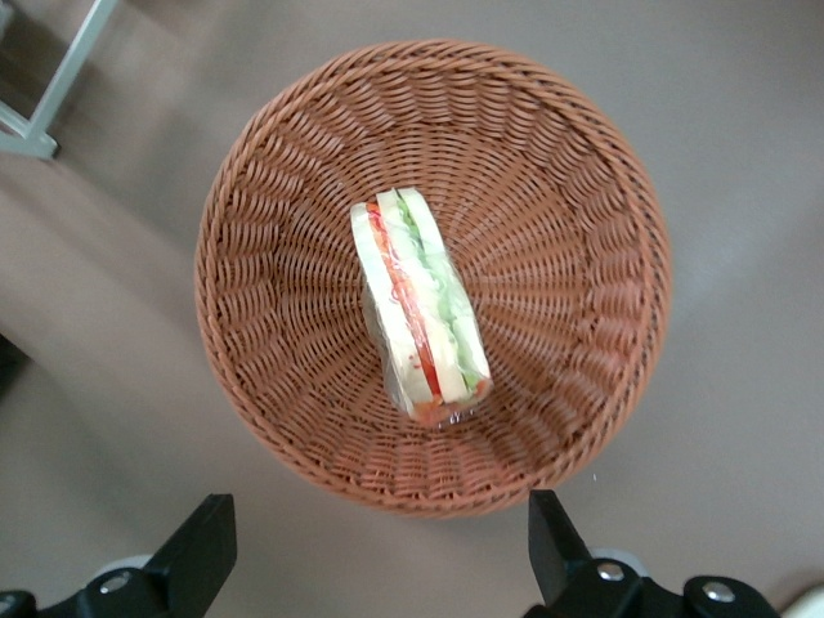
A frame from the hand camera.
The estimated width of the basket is 29.1 cm.
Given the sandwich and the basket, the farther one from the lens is the basket.
